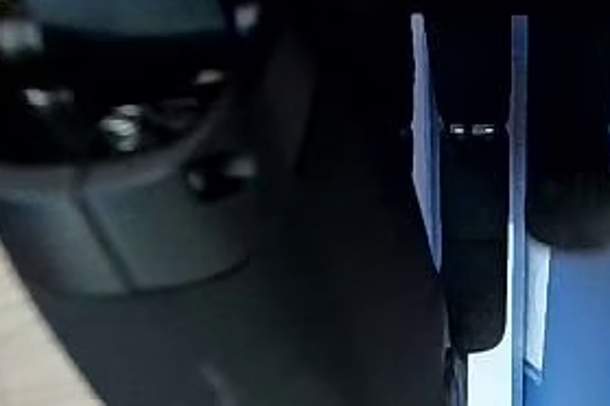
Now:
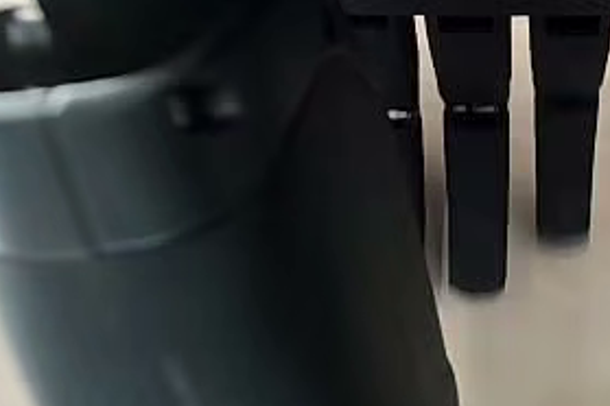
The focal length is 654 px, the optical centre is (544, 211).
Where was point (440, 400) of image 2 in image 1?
on the gripper
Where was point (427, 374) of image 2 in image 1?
on the gripper
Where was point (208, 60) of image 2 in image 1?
on the gripper
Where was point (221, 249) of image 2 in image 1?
on the gripper
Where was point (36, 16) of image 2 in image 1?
on the gripper
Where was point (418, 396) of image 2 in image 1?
on the gripper
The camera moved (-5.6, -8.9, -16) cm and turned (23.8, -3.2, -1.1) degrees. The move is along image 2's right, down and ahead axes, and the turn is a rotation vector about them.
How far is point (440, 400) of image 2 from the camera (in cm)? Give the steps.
In image 1: it moves with the camera, so can't triangulate
Depth by eye ~ 8.2 cm
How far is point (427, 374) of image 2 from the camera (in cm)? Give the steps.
In image 1: it moves with the camera, so can't triangulate
Depth by eye ~ 7.8 cm
